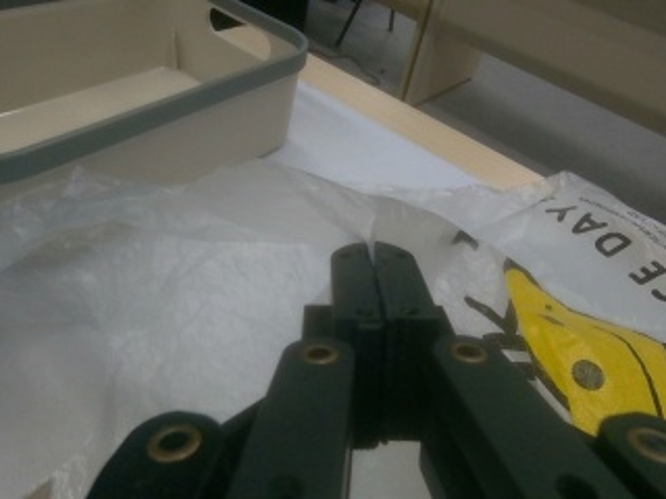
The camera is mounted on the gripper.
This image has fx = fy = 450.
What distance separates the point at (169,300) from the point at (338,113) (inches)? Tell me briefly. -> The real-world distance between the point at (169,300) and the point at (338,113) is approximately 10.7 inches.
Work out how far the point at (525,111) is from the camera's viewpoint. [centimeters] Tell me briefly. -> Measured from the camera, the point at (525,111) is 210.1 centimeters away.
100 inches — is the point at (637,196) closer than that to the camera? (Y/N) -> Y
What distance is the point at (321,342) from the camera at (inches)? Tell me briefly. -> From where the picture was taken, the point at (321,342) is about 2.9 inches away.
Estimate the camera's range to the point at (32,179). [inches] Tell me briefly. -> In this image, the depth of the point at (32,179) is roughly 9.1 inches.
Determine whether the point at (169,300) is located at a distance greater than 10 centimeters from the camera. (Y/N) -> Y
